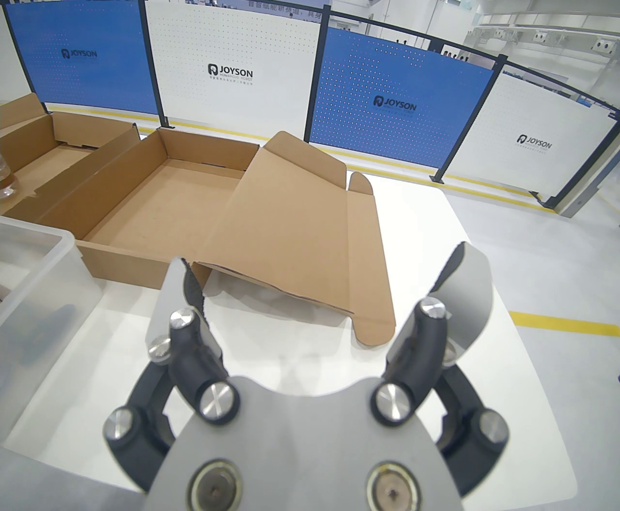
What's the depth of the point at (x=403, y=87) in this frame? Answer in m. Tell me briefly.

The point at (x=403, y=87) sits about 1.95 m away.

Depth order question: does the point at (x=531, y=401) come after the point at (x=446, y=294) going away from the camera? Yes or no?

Yes.

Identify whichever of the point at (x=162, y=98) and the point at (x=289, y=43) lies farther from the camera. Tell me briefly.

Farther: the point at (x=162, y=98)

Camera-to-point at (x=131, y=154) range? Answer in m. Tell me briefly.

I'd say 0.40 m.

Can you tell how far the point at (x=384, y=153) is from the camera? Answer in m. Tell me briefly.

Close to 2.41 m.

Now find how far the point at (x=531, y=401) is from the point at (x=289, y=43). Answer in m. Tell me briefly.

Approximately 2.47 m.

